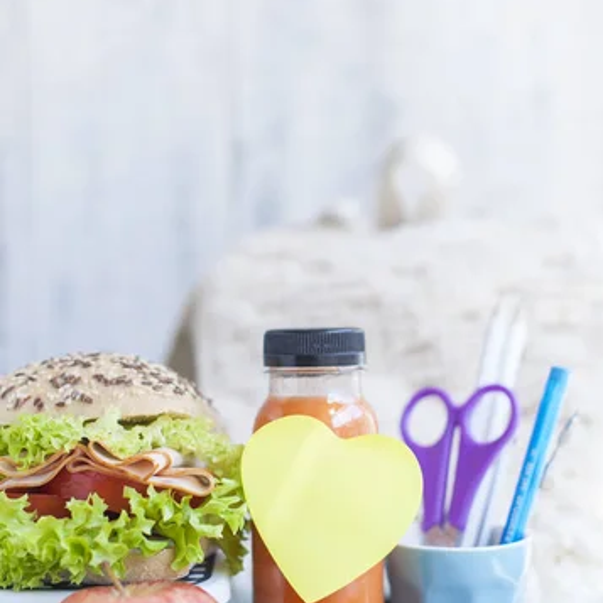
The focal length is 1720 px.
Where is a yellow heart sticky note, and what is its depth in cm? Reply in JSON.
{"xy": [328, 500], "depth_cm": 69.9}
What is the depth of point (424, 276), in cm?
97.0
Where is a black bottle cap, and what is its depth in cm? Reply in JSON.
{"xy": [315, 348], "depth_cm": 69.9}
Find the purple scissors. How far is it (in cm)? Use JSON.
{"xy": [465, 461], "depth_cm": 73.8}
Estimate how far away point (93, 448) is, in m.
0.719
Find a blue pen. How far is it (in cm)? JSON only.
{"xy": [536, 455], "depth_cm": 72.9}
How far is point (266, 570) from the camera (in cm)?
71.3
